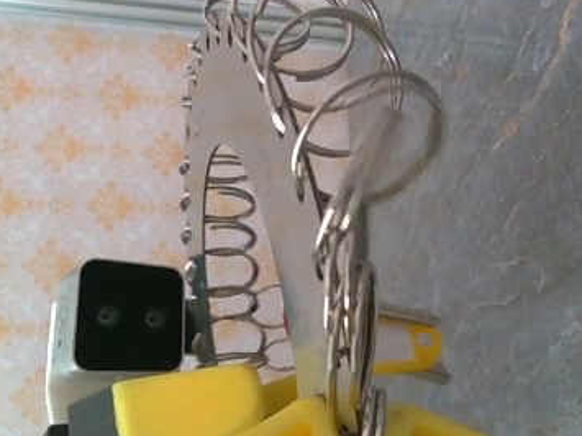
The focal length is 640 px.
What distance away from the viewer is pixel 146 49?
85.0 cm

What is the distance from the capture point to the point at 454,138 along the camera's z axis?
0.48 metres

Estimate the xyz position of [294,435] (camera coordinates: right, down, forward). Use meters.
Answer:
(0.001, 0.027, 0.081)

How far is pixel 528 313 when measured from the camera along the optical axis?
369 mm

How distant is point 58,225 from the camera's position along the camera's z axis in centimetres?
78.3

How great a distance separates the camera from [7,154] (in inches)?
31.16

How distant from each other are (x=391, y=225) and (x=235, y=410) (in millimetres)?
477

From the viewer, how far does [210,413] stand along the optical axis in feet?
0.53

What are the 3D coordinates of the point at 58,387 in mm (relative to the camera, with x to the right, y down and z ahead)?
(-84, 62, 246)

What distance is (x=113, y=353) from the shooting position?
0.24 m

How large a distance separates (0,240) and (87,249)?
93 millimetres

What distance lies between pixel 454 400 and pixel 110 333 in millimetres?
305

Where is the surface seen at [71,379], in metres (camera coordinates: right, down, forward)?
(-0.077, 0.057, 0.241)

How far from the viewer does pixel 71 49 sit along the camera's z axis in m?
0.83

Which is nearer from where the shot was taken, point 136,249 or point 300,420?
point 300,420

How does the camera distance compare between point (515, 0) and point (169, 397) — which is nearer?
point (169, 397)

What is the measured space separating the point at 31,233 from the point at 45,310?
0.297 feet

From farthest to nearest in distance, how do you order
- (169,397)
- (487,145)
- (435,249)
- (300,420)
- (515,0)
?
(435,249), (487,145), (515,0), (169,397), (300,420)

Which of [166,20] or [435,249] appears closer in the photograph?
[435,249]

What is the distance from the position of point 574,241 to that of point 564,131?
0.198 feet

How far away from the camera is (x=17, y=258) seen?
2.518ft

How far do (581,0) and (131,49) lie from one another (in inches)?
25.35

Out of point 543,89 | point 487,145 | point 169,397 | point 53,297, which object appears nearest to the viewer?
point 169,397
